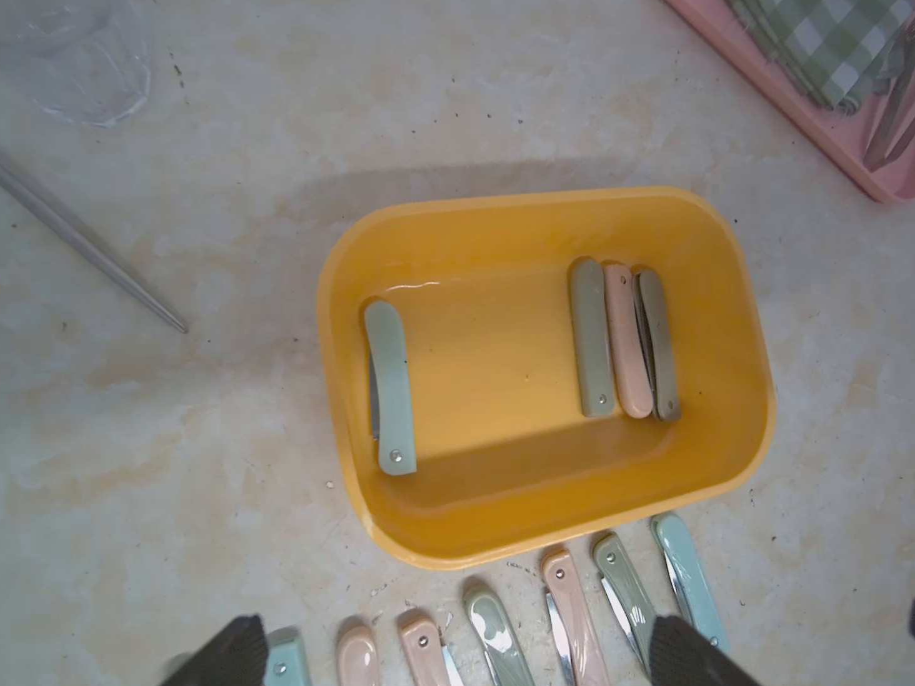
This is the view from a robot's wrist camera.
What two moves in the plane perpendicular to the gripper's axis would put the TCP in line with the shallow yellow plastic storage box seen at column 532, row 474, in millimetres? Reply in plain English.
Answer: The alignment correction needed for the shallow yellow plastic storage box seen at column 532, row 474 in the gripper's frame is 60 mm to the right and 81 mm down.
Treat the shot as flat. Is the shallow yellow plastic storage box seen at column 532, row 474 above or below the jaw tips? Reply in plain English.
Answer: In the shot, the shallow yellow plastic storage box seen at column 532, row 474 is above the jaw tips.
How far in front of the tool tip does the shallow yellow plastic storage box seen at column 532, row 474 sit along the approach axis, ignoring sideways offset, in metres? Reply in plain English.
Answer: The gripper's remaining advance to be level with the shallow yellow plastic storage box seen at column 532, row 474 is 0.149 m.
